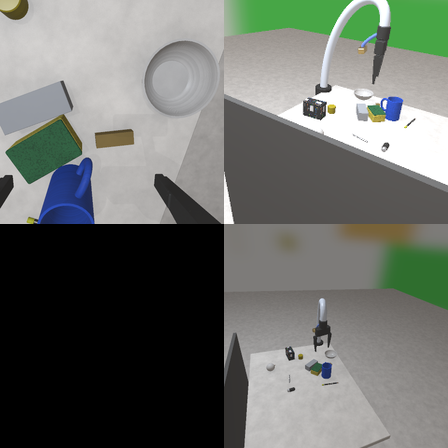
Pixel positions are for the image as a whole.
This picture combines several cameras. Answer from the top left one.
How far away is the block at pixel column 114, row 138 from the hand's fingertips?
approximately 15.1 cm
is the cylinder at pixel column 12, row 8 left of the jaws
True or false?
true
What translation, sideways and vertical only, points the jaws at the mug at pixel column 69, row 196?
1.8 cm to the left; 7.0 cm down
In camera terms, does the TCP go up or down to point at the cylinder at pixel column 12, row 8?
up
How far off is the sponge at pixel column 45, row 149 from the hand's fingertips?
approximately 12.8 cm
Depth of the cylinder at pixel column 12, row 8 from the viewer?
approximately 21.1 cm
